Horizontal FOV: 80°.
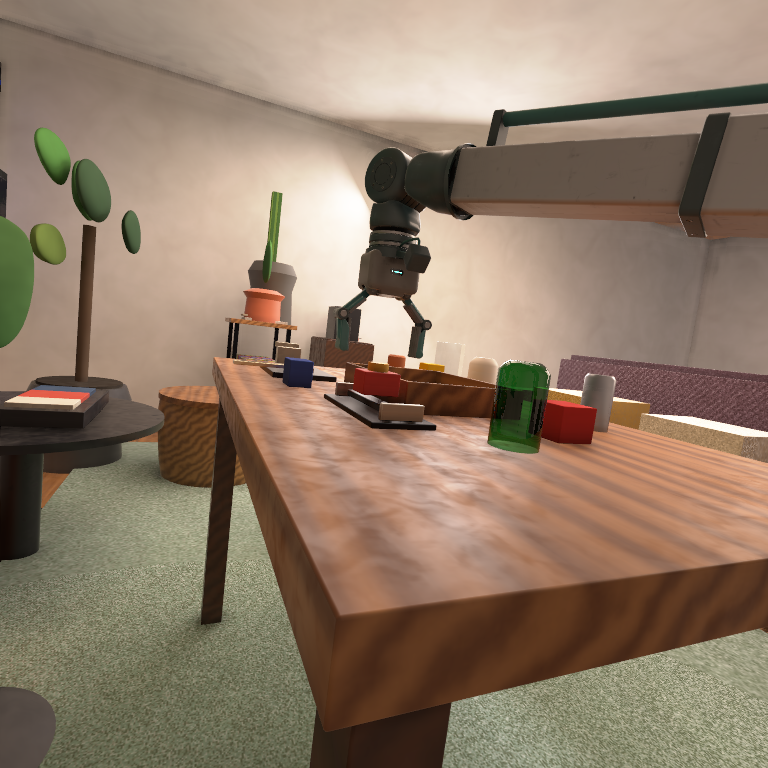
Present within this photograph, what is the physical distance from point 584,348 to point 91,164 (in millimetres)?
5061

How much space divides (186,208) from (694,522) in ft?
13.241

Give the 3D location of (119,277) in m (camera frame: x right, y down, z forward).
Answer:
(-2.046, -0.824, 3.511)

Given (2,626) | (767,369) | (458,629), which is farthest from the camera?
(767,369)

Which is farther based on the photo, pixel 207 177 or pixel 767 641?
pixel 207 177

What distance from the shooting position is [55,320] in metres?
3.393

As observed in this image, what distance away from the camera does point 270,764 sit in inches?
35.52

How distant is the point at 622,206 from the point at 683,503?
268 millimetres

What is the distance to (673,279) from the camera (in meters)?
5.856

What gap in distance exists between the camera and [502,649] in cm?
21.1

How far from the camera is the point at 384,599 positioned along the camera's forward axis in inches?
7.56

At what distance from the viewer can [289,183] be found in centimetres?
389.3

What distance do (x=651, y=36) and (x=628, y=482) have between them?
311.8cm

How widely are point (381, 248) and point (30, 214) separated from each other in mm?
3821

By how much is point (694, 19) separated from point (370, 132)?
97.56 inches

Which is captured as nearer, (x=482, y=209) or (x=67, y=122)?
(x=482, y=209)

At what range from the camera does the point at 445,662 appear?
0.654 feet

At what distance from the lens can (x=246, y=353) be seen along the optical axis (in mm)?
3952

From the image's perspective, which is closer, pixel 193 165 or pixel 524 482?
pixel 524 482

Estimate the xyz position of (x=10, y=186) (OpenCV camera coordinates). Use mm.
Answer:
(-2621, -1386, 3185)

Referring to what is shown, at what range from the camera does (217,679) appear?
109.8 centimetres

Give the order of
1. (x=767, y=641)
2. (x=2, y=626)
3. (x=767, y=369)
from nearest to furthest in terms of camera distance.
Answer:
(x=2, y=626) → (x=767, y=641) → (x=767, y=369)

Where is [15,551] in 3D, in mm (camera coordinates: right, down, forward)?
(-1208, 549, 1488)
